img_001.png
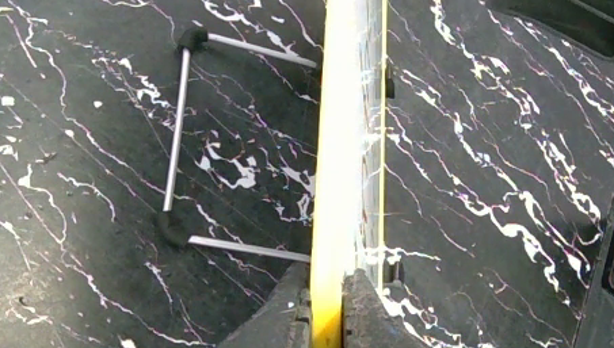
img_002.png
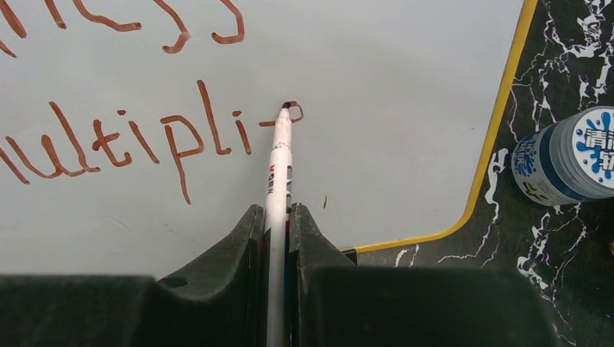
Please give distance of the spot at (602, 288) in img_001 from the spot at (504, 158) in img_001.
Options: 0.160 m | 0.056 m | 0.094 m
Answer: 0.160 m
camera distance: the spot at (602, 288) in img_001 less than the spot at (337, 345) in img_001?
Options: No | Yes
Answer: No
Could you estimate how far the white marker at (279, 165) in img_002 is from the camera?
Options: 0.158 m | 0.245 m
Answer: 0.158 m
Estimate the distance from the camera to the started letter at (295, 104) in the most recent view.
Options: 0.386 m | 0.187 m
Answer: 0.187 m
